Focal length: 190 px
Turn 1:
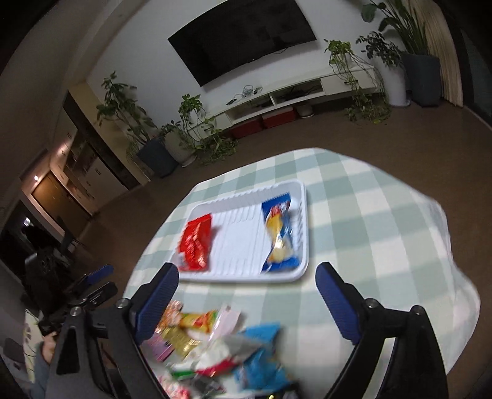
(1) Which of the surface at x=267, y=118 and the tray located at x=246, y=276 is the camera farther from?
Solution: the surface at x=267, y=118
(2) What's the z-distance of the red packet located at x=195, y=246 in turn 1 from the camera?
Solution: 0.37 m
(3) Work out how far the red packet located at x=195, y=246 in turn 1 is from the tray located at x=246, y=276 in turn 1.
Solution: 0.14 m
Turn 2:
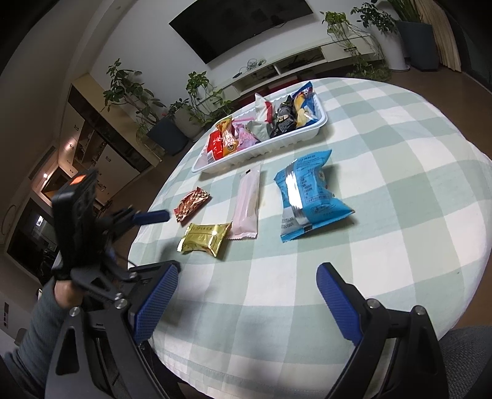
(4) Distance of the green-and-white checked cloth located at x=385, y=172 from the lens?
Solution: 0.17 m
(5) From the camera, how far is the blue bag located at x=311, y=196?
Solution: 0.17 m
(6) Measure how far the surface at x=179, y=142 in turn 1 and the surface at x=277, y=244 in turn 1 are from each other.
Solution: 2.19 m
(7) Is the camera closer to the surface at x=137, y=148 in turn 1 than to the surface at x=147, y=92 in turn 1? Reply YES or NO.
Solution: NO
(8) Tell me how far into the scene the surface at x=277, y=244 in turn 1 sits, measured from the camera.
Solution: 0.28 m
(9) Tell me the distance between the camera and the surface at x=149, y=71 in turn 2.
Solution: 1.75 m
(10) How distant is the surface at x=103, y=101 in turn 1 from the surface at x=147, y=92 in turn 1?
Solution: 0.86 m
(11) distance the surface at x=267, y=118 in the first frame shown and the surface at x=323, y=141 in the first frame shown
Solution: 0.74 m
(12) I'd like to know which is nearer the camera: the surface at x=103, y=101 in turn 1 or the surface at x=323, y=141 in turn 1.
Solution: the surface at x=323, y=141 in turn 1
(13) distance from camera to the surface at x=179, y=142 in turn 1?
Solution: 2.08 m
